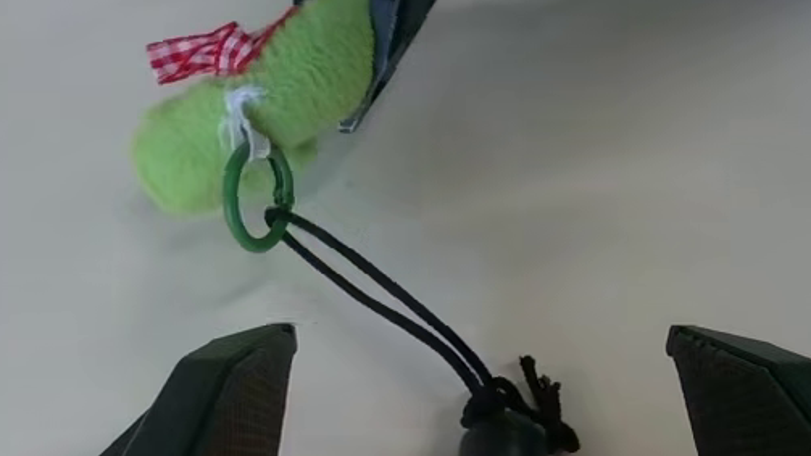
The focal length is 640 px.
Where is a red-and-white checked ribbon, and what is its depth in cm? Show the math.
Location: (221, 53)
Endpoints: (220, 26), (233, 75)
Size in the image = √((233 - 220)² + (75 - 26)²) = 51 px
Real size ≈ 1.1 cm
Depth = focal length · real size / size in the image = 640 · 1.1 / 51 = 13.8 cm
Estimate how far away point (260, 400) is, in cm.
8.7
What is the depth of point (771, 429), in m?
0.074
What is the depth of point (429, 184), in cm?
16.2
